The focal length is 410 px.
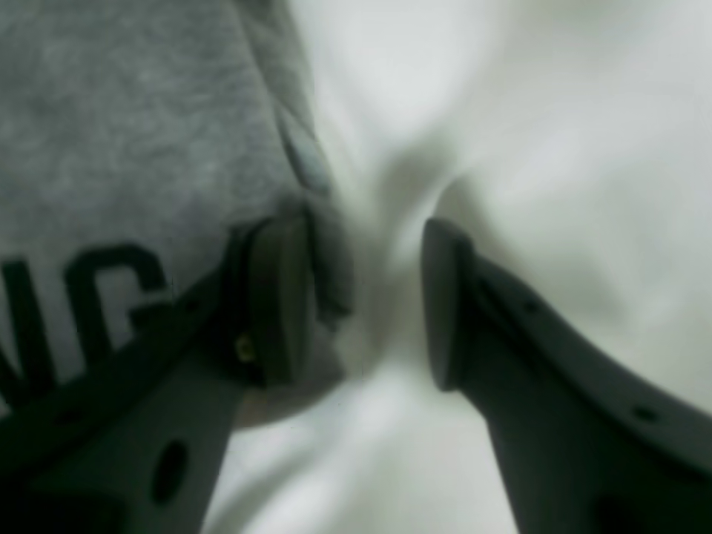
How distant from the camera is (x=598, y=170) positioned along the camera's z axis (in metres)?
0.125

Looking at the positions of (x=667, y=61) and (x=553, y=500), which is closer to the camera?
(x=553, y=500)

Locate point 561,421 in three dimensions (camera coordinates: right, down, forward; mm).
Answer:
(31, 24, 61)

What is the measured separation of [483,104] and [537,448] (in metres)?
0.096

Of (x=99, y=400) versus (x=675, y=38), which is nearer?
(x=99, y=400)

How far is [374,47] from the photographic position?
118mm

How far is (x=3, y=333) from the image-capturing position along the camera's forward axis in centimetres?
10.7

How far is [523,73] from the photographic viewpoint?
0.121 m

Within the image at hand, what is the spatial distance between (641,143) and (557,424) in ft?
0.340

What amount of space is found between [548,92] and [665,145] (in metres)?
0.039

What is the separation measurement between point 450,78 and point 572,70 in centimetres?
3.7

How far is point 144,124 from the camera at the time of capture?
0.105 m

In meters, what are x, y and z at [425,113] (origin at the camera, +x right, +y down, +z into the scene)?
(0.020, -0.044, 0.116)

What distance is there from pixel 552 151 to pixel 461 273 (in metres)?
0.066

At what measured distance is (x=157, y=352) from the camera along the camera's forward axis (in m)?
0.069

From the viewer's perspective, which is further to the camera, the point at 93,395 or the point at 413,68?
the point at 413,68

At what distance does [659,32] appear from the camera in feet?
0.373

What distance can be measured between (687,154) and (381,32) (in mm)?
99

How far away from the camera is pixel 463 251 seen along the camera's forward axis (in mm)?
88

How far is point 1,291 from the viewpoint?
0.106m

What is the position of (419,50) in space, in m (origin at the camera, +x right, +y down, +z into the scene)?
(0.019, -0.063, 0.118)
